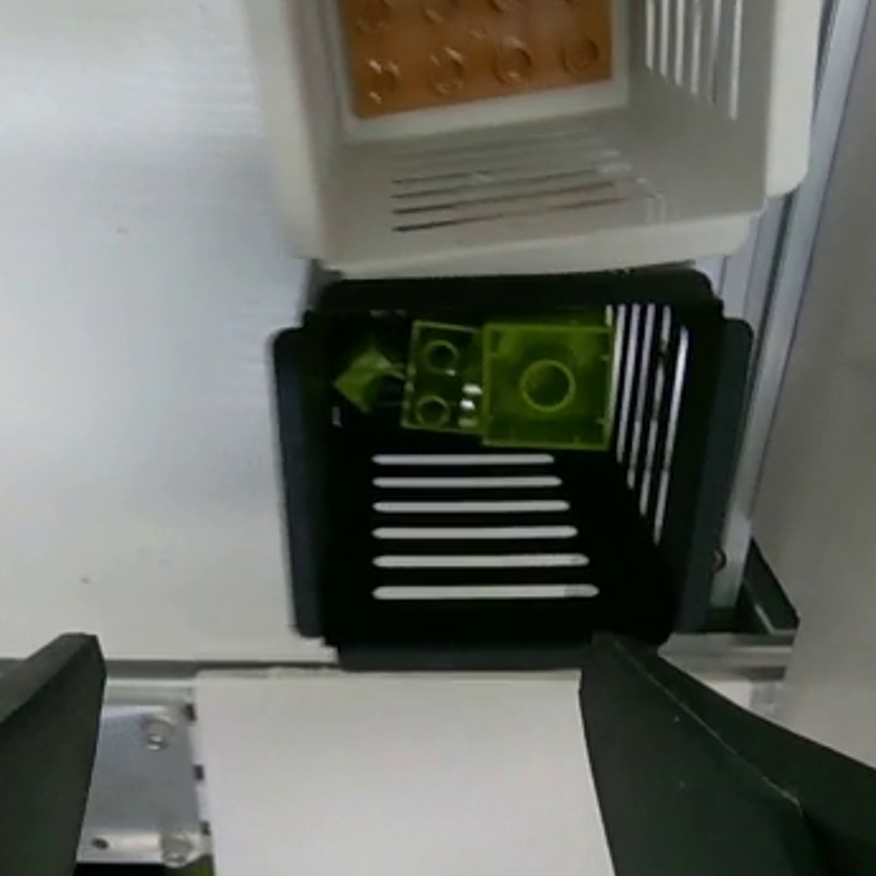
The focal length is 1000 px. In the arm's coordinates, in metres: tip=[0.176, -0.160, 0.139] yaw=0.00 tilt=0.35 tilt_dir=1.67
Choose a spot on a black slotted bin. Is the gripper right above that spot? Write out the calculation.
Black slotted bin: at (445, 552)
Going straight down, the gripper lands at: (361, 339)
Error right in the picture ≈ 0.022 m
Error up in the picture ≈ -0.035 m
Picture right, in the arm's axes = (cos(yaw), sin(yaw)) = (cos(0.00), sin(0.00)) = (1.000, 0.000)
Picture up, in the arm's axes = (-sin(yaw), cos(yaw)) = (0.000, 1.000)
Move = error right × picture right + error up × picture up = 0.022 × (1.000, 0.000) + (-0.035) × (0.000, 1.000) = (0.022, -0.035) m
Target = tip + move = (0.176, -0.160) + (0.022, -0.035) = (0.198, -0.195) m
Distance to move = √(0.022² + (-0.035)²) = 0.041 m
Lined up (within 0.02 m)? 0.041 ≥ 0.02, so no
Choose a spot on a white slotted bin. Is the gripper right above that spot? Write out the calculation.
White slotted bin: at (648, 166)
Going straight down, the gripper lands at: (361, 339)
Error right in the picture ≈ 0.059 m
Error up in the picture ≈ 0.056 m
Picture right, in the arm's axes = (cos(yaw), sin(yaw)) = (cos(0.00), sin(0.00)) = (1.000, 0.000)
Picture up, in the arm's axes = (-sin(yaw), cos(yaw)) = (0.000, 1.000)
Move = error right × picture right + error up × picture up = 0.059 × (1.000, 0.000) + 0.056 × (0.000, 1.000) = (0.059, 0.056) m
Target = tip + move = (0.176, -0.160) + (0.059, 0.056) = (0.235, -0.104) m
Distance to move = √(0.059² + 0.056²) = 0.081 m
Lined up (within 0.02 m)? 0.081 ≥ 0.02, so no
